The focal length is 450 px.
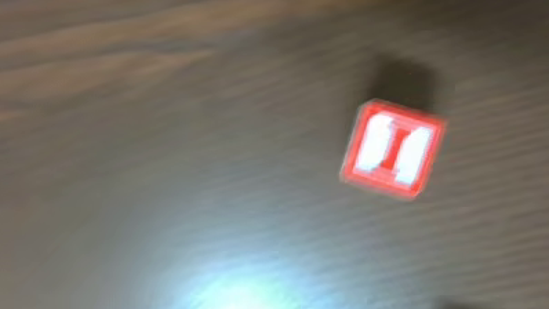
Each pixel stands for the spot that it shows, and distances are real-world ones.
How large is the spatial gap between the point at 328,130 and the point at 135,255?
114 millimetres

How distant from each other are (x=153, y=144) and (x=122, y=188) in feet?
0.092

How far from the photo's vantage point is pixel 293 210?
205 millimetres

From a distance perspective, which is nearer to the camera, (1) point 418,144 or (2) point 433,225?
(1) point 418,144

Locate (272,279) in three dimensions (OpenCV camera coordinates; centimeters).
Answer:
(-0.1, 6.0, 21.0)

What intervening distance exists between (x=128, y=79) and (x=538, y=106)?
0.179 m

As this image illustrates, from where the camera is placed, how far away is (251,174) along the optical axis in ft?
0.677

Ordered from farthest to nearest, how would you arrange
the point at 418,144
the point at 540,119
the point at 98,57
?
the point at 98,57 > the point at 540,119 > the point at 418,144

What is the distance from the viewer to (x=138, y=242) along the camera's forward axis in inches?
8.63

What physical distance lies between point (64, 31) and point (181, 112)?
6.8 centimetres

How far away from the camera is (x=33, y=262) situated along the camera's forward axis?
23.0 cm

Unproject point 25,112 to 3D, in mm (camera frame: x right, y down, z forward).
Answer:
(-123, -21, 221)

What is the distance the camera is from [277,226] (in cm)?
20.7

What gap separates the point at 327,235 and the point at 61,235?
135 mm

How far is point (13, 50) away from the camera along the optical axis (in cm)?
21.9

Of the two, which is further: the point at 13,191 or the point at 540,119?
the point at 13,191

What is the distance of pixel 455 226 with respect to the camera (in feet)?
0.638

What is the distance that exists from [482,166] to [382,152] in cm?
5.4

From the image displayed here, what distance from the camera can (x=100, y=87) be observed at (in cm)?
21.4

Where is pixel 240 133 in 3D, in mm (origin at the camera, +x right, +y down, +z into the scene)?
(-15, -9, 205)

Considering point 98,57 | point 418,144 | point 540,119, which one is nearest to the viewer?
point 418,144

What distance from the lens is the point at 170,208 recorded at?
0.704 ft

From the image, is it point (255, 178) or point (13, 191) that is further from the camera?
point (13, 191)
